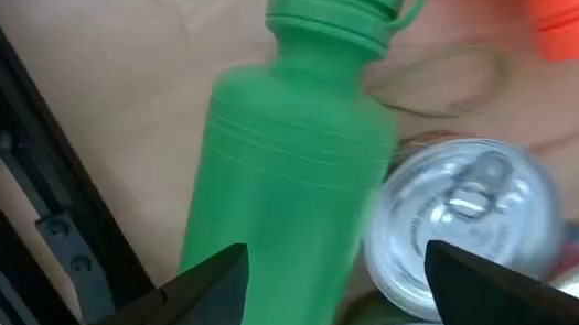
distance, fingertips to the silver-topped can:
0.079 meters.
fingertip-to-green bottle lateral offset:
Left by 0.014 meters.
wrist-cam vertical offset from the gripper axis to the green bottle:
Up by 0.011 meters.
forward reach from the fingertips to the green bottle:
0.017 meters.
